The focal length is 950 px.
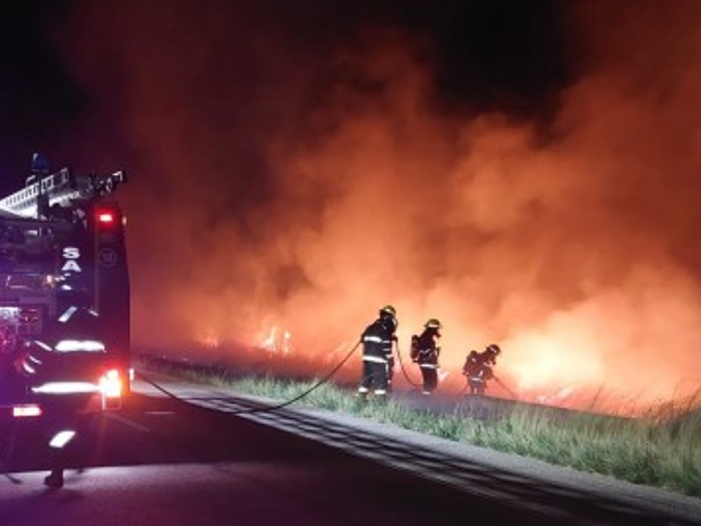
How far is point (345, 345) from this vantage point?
33.6 m

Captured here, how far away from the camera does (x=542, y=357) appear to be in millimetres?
26512

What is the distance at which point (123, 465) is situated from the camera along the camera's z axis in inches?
345

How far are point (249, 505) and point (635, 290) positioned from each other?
833 inches

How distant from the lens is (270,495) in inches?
290

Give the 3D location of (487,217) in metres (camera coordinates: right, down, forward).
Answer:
(4.52, -1.47, 31.41)

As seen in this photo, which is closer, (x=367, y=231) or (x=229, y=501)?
(x=229, y=501)

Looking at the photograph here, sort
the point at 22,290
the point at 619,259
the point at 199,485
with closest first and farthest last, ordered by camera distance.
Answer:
the point at 199,485, the point at 22,290, the point at 619,259

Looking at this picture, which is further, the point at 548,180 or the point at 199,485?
the point at 548,180

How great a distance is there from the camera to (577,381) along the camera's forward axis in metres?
24.7

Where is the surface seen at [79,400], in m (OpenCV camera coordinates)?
(-2.35, 1.20, 8.17)

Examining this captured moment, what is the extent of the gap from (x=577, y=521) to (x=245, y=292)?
3637 cm

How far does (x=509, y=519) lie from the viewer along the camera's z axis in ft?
22.0

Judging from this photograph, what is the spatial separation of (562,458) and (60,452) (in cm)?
497

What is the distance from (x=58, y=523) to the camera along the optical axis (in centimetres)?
634

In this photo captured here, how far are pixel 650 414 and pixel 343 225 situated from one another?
2497cm

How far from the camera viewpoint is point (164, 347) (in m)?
43.7

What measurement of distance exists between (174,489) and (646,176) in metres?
22.7

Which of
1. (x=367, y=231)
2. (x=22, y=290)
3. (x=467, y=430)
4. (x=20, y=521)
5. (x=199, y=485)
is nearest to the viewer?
(x=20, y=521)

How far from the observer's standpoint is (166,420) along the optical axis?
1258 centimetres

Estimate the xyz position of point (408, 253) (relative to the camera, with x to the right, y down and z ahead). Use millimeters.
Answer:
(2068, -326, 33767)

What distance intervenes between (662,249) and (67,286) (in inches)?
818
